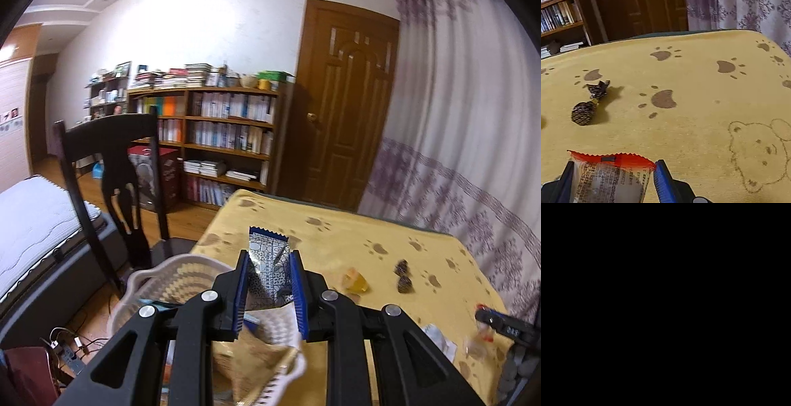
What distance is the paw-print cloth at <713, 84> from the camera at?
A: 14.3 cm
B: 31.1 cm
B
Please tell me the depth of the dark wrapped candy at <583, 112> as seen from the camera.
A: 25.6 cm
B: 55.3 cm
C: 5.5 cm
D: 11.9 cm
A
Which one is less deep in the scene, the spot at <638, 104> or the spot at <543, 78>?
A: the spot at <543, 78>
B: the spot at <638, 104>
B
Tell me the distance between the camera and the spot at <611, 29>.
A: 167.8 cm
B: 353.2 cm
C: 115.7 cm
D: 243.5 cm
A
